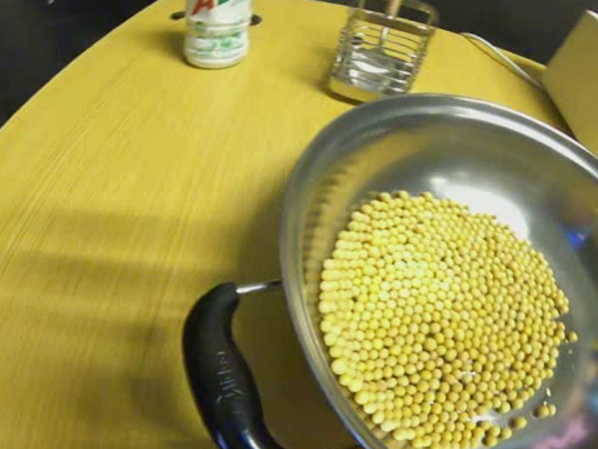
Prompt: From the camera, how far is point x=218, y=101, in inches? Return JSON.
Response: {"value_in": 13.2}

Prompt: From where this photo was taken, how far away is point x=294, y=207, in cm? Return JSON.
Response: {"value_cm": 17.0}

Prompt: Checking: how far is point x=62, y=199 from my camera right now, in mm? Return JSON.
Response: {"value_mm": 242}

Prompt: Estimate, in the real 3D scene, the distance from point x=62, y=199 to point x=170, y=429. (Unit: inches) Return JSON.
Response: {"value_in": 7.0}

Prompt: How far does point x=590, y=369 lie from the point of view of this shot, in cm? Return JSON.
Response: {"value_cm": 20.3}

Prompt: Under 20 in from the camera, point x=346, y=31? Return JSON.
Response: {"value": true}

